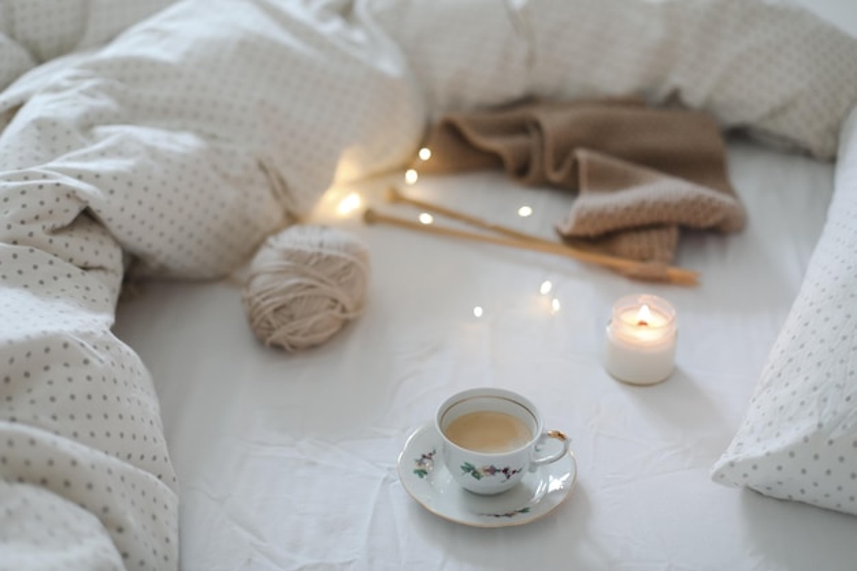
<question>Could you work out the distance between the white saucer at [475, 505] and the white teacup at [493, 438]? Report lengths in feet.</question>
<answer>0.2 ft.</answer>
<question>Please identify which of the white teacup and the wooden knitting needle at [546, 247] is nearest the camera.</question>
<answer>The white teacup.</answer>
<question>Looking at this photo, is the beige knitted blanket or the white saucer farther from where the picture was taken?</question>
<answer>The beige knitted blanket.</answer>
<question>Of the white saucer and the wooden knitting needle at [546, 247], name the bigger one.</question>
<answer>The wooden knitting needle.</answer>
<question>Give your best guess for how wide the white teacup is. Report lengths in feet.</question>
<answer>0.3 ft.</answer>
